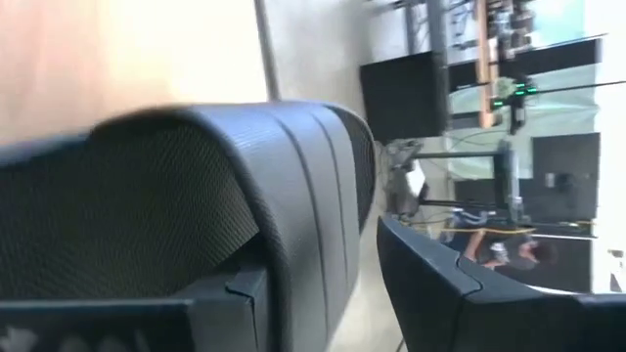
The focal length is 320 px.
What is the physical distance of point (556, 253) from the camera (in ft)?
8.08

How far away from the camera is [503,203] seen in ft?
7.81

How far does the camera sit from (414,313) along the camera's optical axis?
80 millimetres

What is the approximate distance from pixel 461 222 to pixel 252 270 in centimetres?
286.6

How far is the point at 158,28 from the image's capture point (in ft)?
0.98

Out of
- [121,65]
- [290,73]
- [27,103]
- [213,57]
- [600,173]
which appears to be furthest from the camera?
[600,173]

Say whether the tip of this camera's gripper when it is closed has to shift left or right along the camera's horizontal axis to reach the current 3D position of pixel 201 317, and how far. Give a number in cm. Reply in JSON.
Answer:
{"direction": "left", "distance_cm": 2.3}

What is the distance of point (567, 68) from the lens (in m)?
2.95

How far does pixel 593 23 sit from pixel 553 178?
1.71 m

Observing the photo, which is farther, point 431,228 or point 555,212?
point 431,228

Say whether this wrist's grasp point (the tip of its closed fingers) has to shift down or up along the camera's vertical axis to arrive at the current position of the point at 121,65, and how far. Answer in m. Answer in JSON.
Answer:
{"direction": "up", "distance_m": 0.114}

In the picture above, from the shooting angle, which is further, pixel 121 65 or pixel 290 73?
pixel 290 73

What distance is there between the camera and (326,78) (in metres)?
1.92

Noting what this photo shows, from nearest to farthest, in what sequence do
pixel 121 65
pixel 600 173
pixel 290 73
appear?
pixel 121 65, pixel 290 73, pixel 600 173

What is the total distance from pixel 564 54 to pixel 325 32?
2.52 metres

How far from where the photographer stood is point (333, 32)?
6.506 feet

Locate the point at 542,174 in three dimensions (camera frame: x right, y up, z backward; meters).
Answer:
(1.657, 0.017, -2.293)

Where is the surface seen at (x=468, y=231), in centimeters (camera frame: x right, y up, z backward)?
(124.6, -43.7, -256.6)

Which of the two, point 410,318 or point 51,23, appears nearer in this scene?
point 410,318

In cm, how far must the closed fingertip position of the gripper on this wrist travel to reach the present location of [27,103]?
24.4

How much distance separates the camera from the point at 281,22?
1.61 meters

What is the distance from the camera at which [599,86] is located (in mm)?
2856

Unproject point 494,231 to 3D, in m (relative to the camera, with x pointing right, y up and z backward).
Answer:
(1.374, -0.412, -2.412)

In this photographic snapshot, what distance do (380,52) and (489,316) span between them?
2714 millimetres

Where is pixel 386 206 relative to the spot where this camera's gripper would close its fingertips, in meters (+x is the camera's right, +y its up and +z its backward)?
(0.587, -0.224, -2.495)

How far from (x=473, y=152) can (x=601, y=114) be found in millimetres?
1422

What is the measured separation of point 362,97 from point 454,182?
132.0 centimetres
